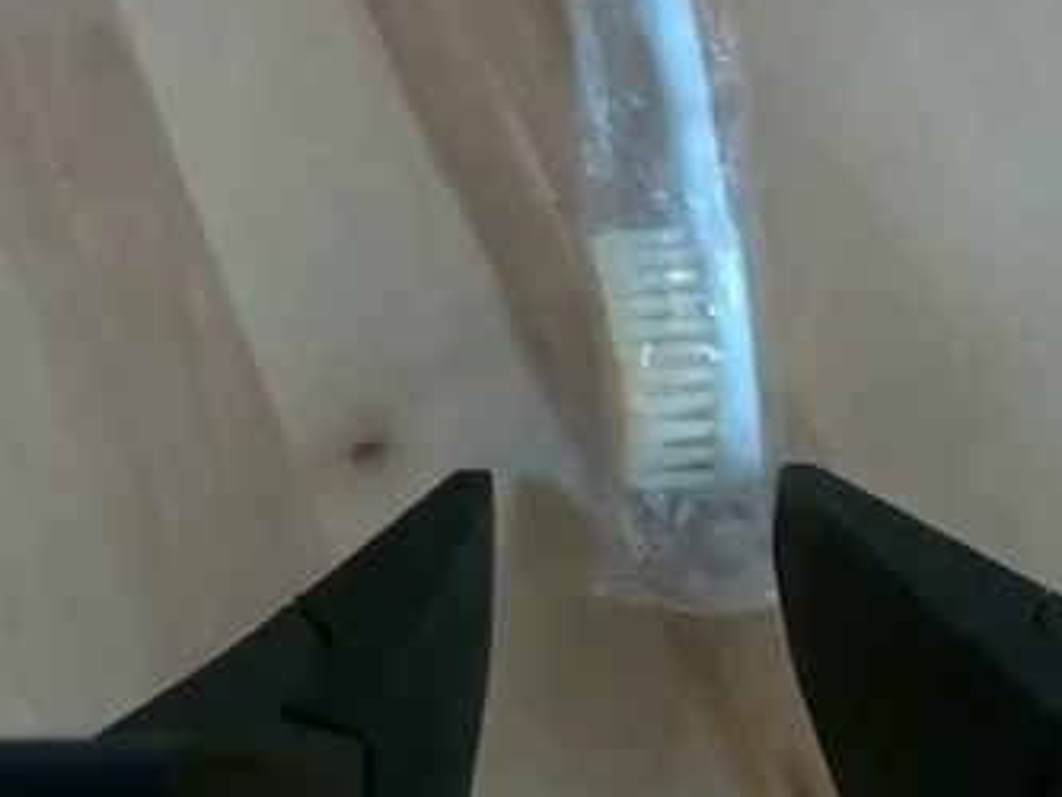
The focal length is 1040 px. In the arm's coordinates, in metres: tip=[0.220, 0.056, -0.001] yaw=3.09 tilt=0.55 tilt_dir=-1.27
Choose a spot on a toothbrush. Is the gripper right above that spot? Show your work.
Toothbrush: at (671, 269)
Where the gripper would land: (664, 522)
Offset right in the picture ≈ 0.002 m
Offset up in the picture ≈ 0.029 m
Picture right, in the arm's axes = (cos(yaw), sin(yaw)) = (cos(3.09), sin(3.09)) = (-0.999, 0.052)
Picture up, in the arm's axes = (-sin(yaw), cos(yaw)) = (-0.052, -0.999)
Move = offset right · picture right + offset up · picture up = 0.002 · (-0.999, 0.052) + 0.029 · (-0.052, -0.999) = (-0.004, -0.029) m
Target = tip + move = (0.220, 0.056) + (-0.004, -0.029) = (0.216, 0.027) m
Distance to move = √((-0.004)² + (-0.029)²) = 0.029 m
Lined up (within 0.02 m)? 0.029 ≥ 0.02, so no
